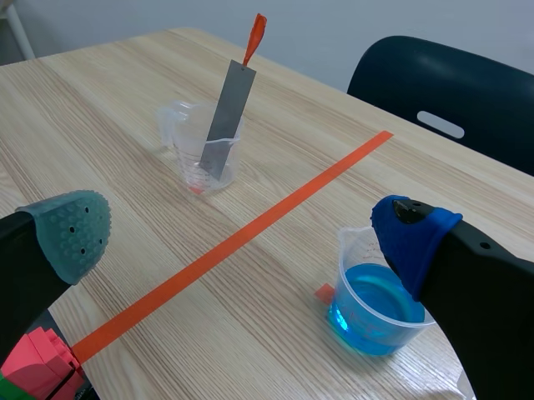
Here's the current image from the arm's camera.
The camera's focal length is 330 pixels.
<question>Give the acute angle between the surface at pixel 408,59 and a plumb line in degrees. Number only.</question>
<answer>19</answer>
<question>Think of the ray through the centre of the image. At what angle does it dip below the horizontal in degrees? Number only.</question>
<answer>45</answer>
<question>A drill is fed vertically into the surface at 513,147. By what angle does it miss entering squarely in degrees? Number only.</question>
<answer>81</answer>
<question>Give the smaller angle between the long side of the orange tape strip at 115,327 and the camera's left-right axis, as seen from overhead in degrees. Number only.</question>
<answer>45</answer>
